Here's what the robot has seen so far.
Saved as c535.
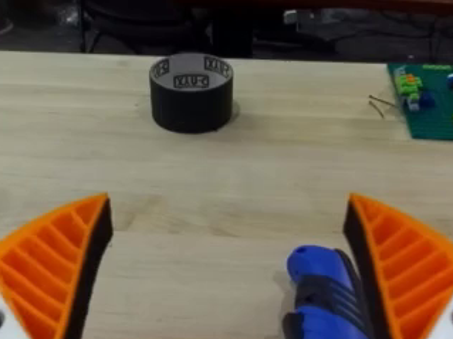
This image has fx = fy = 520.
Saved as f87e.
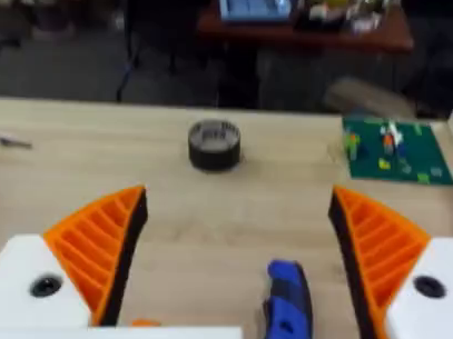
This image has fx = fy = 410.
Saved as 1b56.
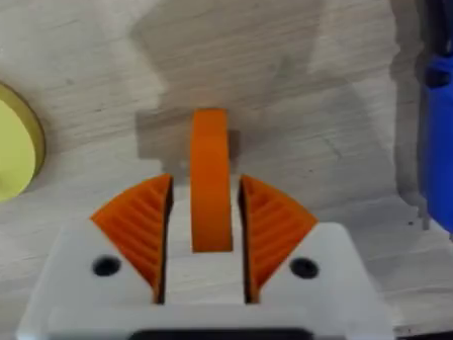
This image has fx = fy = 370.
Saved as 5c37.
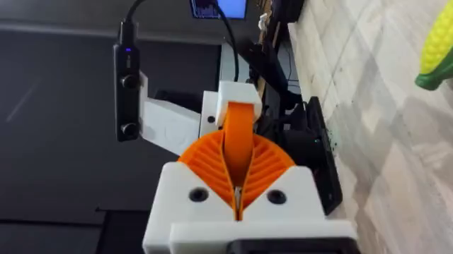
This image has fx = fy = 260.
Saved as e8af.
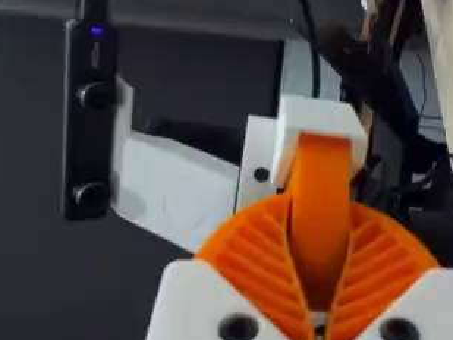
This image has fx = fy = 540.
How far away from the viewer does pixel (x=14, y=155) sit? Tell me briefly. Around 290 cm.
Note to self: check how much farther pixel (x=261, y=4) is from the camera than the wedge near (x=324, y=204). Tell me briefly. I'd say 332 cm.
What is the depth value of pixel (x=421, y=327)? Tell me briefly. 12 cm, roughly.
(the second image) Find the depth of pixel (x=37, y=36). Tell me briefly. Estimated at 279 cm.
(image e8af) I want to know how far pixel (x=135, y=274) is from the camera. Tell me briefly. Roughly 243 cm.
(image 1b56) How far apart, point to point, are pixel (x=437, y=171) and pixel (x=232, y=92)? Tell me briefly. Around 13 cm, point to point.
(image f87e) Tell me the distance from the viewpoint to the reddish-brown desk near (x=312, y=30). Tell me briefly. It's 124 cm away.
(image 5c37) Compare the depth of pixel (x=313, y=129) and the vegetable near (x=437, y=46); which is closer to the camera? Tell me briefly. It looks like the vegetable near (x=437, y=46) is nearer.
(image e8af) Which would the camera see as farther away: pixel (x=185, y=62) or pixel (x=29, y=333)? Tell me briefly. Pixel (x=185, y=62) is deeper.
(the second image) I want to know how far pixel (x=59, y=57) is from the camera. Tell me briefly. Depth: 260 cm.
